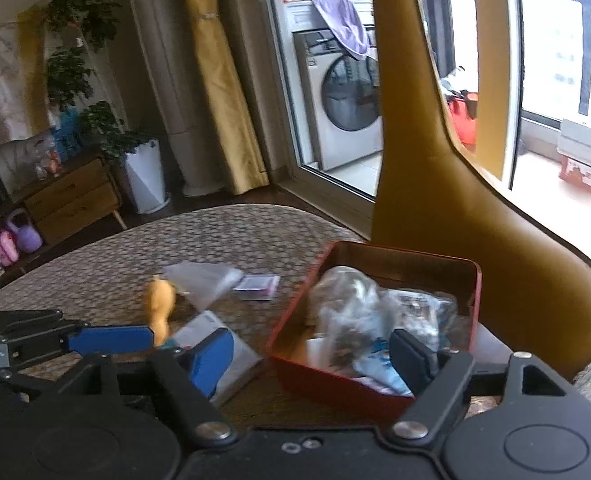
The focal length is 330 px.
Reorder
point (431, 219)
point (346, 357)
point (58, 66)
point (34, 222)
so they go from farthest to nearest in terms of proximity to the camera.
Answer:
point (34, 222), point (58, 66), point (431, 219), point (346, 357)

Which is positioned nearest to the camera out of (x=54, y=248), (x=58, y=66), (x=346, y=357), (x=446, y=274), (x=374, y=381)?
(x=374, y=381)

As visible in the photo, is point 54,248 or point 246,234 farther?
point 54,248

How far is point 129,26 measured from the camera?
53.17 inches

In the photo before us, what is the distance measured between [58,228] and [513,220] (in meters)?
1.95

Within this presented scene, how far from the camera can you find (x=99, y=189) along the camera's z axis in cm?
154.7

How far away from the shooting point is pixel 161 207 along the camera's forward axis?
72.23 inches

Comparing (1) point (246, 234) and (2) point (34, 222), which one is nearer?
(1) point (246, 234)

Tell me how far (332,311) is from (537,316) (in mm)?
393

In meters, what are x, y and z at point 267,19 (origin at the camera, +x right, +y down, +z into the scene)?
(-0.137, -0.985, 1.250)

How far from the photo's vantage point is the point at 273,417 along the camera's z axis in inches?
11.28

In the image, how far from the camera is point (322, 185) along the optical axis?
1495 millimetres

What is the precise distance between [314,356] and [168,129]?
169.3 centimetres

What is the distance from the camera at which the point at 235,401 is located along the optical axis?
1.012 feet

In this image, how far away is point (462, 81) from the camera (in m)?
2.02

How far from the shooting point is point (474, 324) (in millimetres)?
262

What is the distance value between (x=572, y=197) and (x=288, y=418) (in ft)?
6.09

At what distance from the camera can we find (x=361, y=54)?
155.8 cm

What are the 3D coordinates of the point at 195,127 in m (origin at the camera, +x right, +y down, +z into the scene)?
(-0.526, -0.589, 1.627)

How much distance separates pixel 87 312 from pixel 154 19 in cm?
147.3

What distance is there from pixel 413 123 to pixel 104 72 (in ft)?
5.39

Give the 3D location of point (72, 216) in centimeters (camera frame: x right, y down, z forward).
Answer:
(-120.2, -14.4, 151.0)

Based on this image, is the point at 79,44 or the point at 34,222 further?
the point at 34,222
